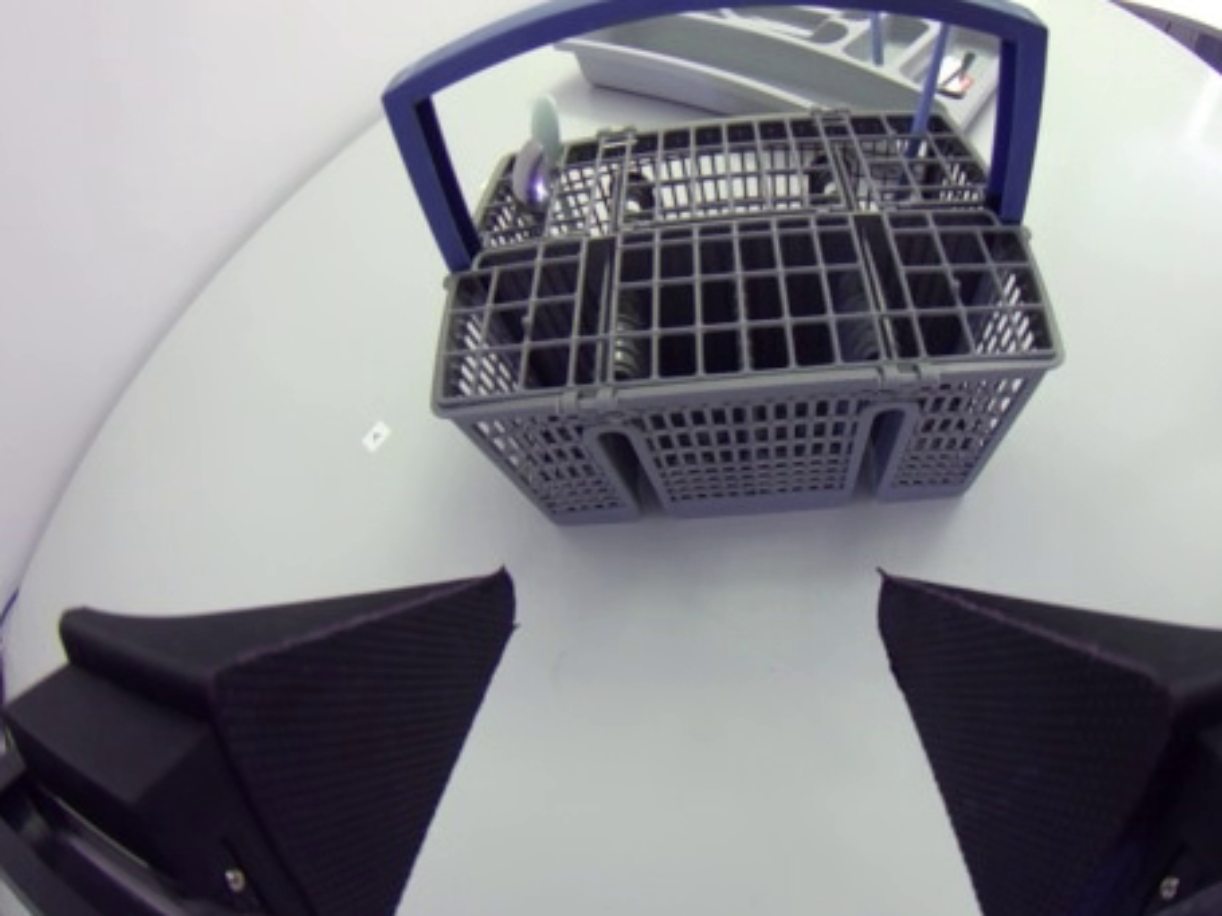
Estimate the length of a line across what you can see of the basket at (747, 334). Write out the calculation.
Real span ≈ 17.6 cm
Opposite edges: (727, 122), (758, 508)
Span in the image = √((758 − 727)² + (508 − 122)²) = 387 px
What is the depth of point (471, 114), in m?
0.514
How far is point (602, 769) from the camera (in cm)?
24.1
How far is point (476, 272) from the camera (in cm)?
22.1
